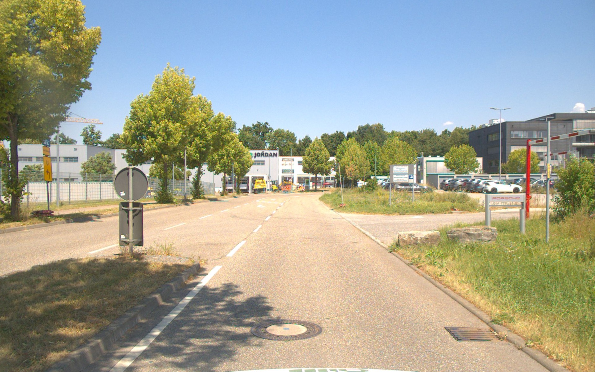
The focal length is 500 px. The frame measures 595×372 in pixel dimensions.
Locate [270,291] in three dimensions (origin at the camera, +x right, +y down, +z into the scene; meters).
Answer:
(-0.46, 1.50, 7.23)

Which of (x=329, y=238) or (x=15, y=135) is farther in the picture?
(x=15, y=135)

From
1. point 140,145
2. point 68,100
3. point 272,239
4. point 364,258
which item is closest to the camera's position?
point 364,258

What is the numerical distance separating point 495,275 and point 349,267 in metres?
2.67

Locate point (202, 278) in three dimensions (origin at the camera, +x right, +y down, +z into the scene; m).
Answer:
(-1.62, 1.48, 8.13)

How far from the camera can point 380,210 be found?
27747 mm

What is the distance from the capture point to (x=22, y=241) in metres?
12.9

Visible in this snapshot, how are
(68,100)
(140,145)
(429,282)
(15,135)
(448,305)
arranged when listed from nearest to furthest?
(448,305) → (429,282) → (15,135) → (68,100) → (140,145)

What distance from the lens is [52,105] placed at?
17948mm

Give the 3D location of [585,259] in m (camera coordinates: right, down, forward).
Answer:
(4.67, 1.21, 8.25)

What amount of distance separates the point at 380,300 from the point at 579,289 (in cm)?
257

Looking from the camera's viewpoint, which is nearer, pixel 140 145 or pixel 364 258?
pixel 364 258

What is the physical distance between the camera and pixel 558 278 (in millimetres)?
7128

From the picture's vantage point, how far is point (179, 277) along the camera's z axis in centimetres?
752

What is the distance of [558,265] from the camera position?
24.7 feet

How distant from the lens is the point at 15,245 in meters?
11.9

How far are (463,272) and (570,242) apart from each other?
396cm

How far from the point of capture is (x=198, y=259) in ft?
30.9

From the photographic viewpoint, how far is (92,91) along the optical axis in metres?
18.8

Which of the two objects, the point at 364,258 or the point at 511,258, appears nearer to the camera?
the point at 511,258

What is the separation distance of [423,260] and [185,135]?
26840mm

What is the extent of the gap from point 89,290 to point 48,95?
14.0 meters

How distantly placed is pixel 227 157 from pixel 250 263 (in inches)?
2002
